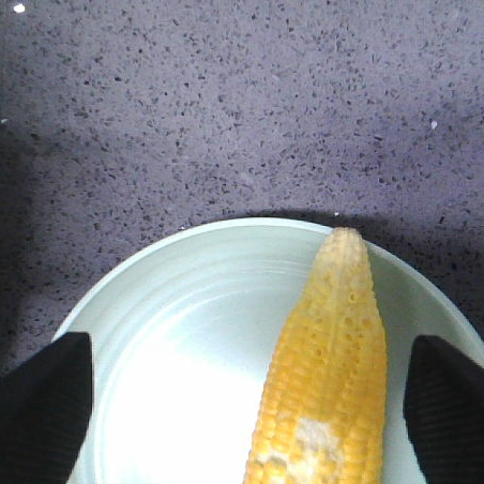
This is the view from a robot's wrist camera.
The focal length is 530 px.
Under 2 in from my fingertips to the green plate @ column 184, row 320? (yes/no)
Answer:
no
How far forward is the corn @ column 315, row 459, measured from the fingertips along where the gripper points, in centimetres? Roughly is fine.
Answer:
Looks like 2 cm.
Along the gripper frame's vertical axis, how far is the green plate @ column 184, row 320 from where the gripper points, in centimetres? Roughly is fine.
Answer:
For the arm to point straight at the green plate @ column 184, row 320, its up/down shift in the gripper's own frame is 4 cm down.
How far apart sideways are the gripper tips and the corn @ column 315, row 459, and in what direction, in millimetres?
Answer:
18 mm right to line up with the corn @ column 315, row 459.
